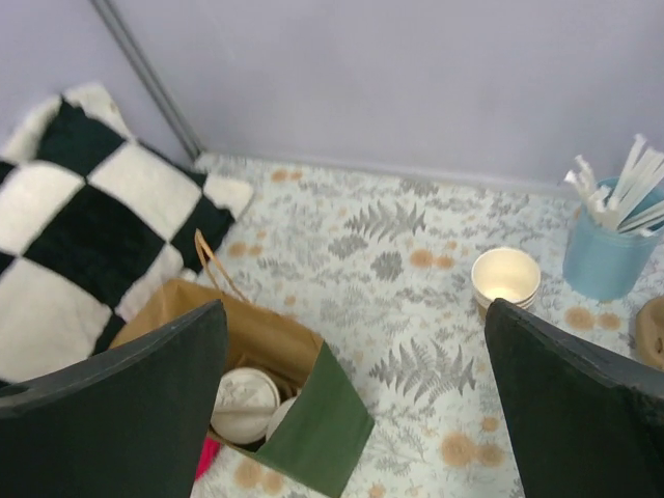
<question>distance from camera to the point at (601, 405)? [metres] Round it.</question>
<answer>~0.08 m</answer>
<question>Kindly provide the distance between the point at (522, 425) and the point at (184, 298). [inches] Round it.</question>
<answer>~18 in</answer>
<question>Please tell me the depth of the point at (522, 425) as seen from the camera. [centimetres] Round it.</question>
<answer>~11 cm</answer>
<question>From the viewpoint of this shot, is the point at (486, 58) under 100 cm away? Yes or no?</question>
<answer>yes</answer>
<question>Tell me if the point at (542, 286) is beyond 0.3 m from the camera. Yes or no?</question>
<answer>yes</answer>
